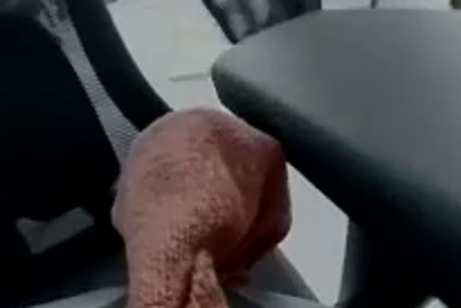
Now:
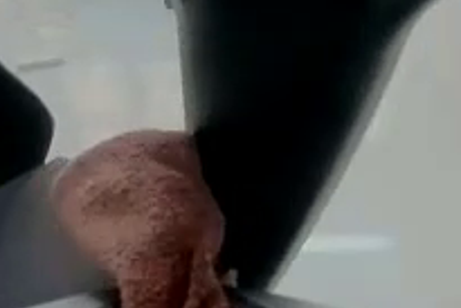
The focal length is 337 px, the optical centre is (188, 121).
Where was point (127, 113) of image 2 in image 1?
hidden
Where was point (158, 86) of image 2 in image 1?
hidden
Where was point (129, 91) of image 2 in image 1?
hidden
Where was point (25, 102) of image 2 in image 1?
hidden
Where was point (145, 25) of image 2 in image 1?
hidden
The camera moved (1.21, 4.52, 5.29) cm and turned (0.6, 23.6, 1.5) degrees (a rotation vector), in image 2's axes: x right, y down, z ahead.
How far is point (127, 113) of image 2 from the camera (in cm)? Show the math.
Match in image 1: hidden, so can't triangulate
Estimated depth ≈ 100.7 cm
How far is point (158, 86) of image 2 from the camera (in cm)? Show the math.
Match in image 1: hidden, so can't triangulate
Estimated depth ≈ 109.7 cm
